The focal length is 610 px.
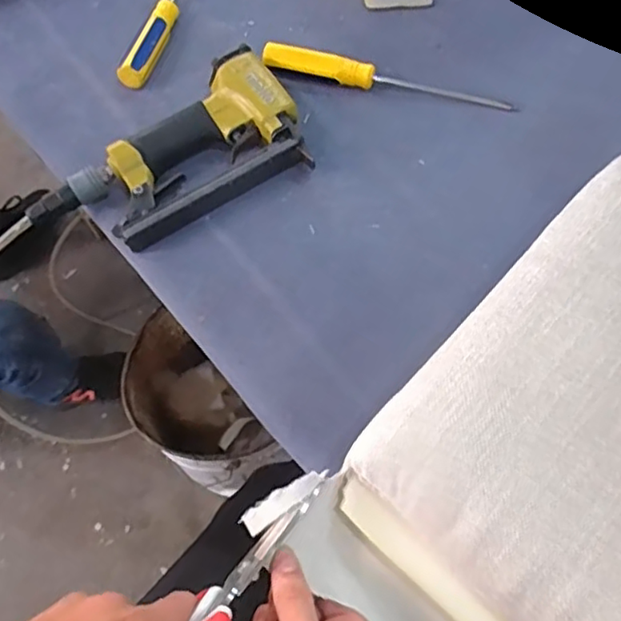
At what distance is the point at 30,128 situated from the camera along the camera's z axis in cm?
62.0

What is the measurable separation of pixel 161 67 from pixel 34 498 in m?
0.95

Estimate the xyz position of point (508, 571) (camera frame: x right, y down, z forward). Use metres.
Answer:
(0.110, 0.146, 0.340)

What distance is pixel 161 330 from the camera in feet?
3.37

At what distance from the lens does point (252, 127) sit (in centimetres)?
56.7

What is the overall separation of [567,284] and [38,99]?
55.2cm

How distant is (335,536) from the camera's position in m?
0.40

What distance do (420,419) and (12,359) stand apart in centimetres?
71.9

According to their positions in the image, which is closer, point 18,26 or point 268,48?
point 268,48

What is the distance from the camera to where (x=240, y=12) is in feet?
2.27

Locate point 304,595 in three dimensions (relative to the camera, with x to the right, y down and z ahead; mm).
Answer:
(-4, 169, 362)

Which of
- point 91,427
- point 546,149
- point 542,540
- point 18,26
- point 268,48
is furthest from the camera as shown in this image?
point 91,427

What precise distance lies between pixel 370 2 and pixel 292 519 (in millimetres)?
566

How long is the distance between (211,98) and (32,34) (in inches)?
10.82

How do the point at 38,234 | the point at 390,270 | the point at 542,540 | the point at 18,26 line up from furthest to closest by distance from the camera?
1. the point at 38,234
2. the point at 18,26
3. the point at 390,270
4. the point at 542,540

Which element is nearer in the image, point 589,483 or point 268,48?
point 589,483

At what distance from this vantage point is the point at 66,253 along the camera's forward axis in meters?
1.52

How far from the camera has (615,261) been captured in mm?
413

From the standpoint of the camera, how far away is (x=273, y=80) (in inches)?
22.59

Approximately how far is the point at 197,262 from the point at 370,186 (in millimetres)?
168

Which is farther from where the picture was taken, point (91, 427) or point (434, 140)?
point (91, 427)

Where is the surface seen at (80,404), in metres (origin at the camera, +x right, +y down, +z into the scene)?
(-0.490, 0.200, 1.303)

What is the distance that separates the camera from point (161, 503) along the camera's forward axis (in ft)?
4.01
